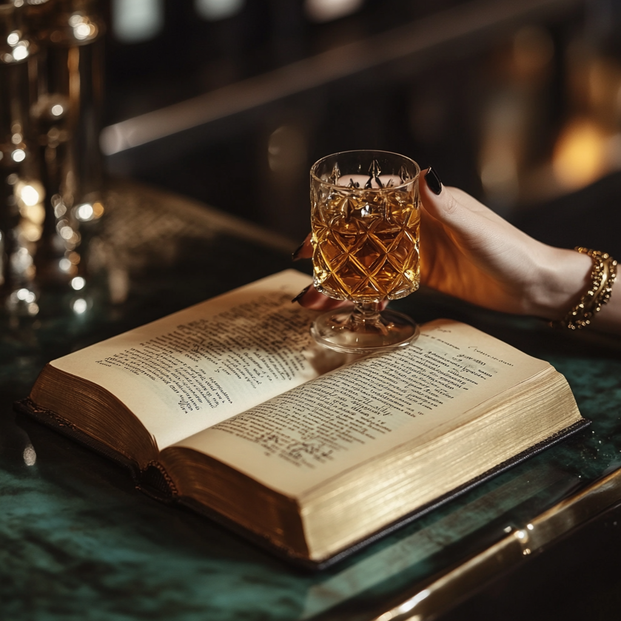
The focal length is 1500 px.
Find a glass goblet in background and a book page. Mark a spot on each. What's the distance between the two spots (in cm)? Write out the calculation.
Glass goblet in background: at (364, 247), depth ≈ 75.2 cm
Book page: at (369, 407), depth ≈ 68.3 cm
Difference in the image plane ≈ 7.6 cm
Depth difference = 75.2 − 68.3 = 6.9 cm
Distance = √(difference in the image plane² + depth difference²) = √(7.6² + 6.9²) = 10.3 cm
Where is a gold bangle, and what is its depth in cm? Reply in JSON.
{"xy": [594, 292], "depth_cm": 81.6}
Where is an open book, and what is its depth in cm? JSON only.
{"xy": [303, 418], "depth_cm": 67.5}
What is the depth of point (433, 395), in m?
0.692
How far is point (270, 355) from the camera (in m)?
0.755
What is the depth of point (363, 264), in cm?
75.3
